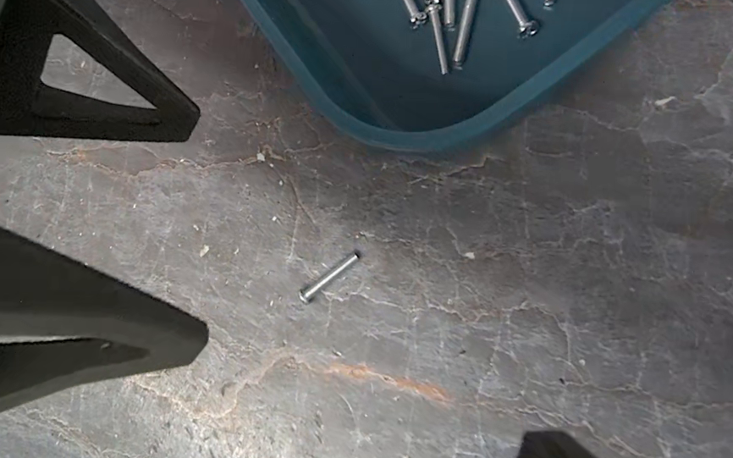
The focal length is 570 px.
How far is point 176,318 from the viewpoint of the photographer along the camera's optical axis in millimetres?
151

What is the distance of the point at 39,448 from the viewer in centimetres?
30.0

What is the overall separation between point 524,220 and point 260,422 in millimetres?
148

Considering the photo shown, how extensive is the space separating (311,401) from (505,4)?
192mm

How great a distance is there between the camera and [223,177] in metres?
0.296

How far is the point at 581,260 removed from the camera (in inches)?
10.10

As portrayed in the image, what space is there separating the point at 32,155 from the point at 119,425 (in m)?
0.166

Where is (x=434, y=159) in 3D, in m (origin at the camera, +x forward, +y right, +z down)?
(0.274, 0.029, -0.031)

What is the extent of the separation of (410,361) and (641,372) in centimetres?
8.6

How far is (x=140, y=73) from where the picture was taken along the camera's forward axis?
0.193 meters

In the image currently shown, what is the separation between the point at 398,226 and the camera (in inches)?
10.77

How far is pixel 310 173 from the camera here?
0.938ft

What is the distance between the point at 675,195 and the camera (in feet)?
0.828

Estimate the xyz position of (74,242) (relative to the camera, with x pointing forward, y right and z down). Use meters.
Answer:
(0.312, -0.173, 0.008)

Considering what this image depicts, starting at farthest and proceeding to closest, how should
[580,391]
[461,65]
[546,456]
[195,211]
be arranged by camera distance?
1. [195,211]
2. [461,65]
3. [580,391]
4. [546,456]

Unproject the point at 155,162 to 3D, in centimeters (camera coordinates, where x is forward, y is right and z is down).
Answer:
(30.7, -12.1, -3.6)

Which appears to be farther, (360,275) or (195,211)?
(195,211)

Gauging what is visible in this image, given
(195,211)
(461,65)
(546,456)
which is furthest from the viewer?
(195,211)

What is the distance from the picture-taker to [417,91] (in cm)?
27.5

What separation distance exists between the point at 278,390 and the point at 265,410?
0.42 inches

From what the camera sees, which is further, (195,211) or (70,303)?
(195,211)

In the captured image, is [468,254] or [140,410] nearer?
[468,254]

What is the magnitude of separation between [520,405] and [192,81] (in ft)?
0.723
